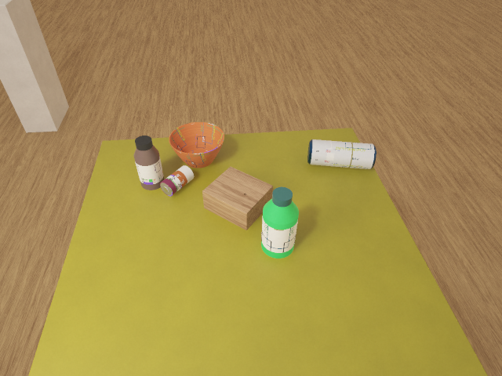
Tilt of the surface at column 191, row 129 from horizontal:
69 degrees
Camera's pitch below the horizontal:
43 degrees
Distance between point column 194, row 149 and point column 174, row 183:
14.2 centimeters
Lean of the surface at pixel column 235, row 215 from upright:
0 degrees
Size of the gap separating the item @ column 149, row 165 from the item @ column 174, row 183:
1.0 centimeters
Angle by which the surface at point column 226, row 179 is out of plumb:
90 degrees
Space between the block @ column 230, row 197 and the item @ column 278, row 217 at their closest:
3.4 centimeters
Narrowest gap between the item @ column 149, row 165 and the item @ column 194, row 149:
3.5 centimeters
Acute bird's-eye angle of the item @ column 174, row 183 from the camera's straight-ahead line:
35 degrees
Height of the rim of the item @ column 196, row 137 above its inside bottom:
5.4 centimeters
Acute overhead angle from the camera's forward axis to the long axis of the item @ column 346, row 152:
84 degrees
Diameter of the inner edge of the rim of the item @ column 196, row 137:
11.0 centimeters
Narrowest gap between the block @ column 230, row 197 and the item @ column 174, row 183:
6.2 centimeters
